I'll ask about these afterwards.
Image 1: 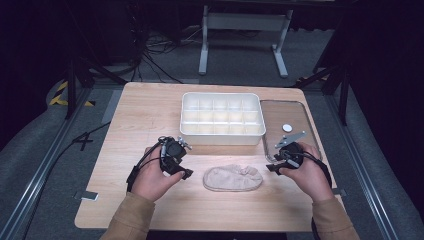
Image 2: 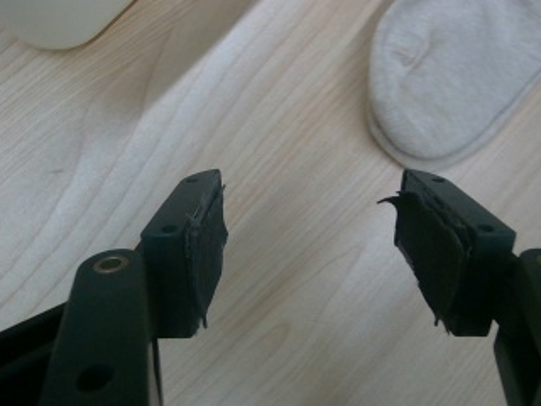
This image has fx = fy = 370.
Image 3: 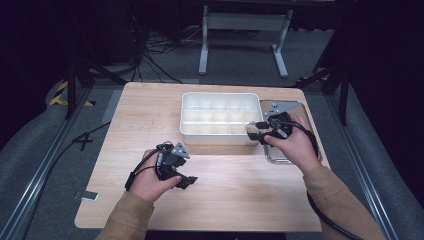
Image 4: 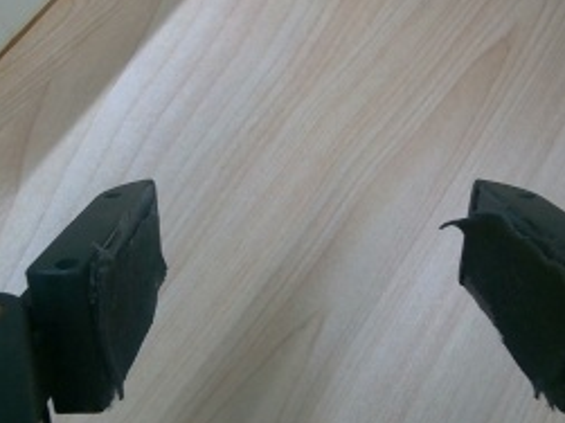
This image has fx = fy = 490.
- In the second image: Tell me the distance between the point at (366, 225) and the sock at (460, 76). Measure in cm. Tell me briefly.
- Roughly 8.9 cm in a straight line.
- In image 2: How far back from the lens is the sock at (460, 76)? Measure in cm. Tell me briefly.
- The sock at (460, 76) sits about 17.8 cm away.
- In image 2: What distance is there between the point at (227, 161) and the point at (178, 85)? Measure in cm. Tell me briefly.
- They're about 4.2 cm apart.
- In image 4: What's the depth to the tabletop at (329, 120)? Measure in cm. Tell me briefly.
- Roughly 19.2 cm from the viewpoint.
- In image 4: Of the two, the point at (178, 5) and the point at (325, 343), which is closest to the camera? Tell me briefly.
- The point at (325, 343), it seems.
